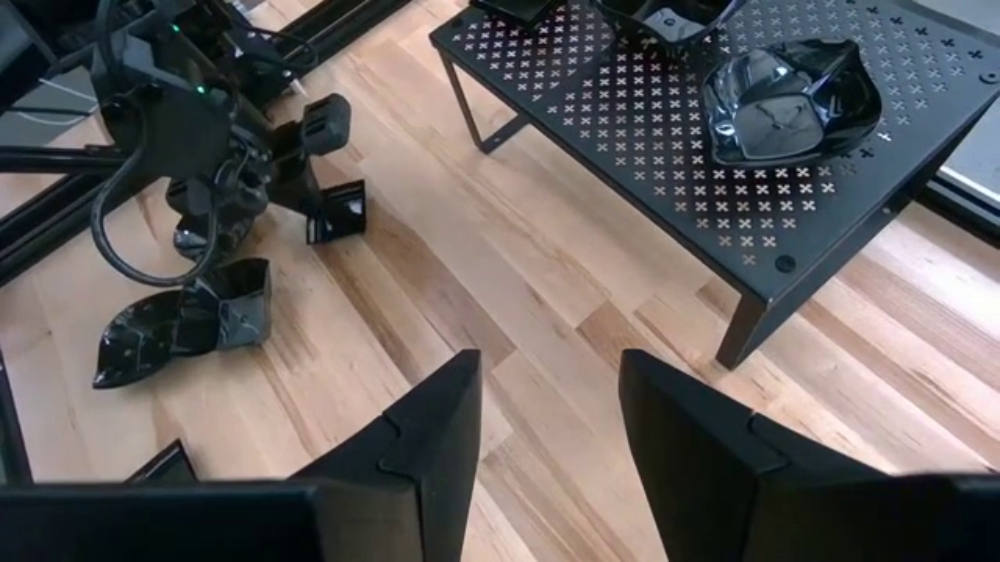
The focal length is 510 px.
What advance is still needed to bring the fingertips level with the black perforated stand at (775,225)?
17.3 cm
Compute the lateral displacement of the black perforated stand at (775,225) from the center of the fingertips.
right 13.4 cm
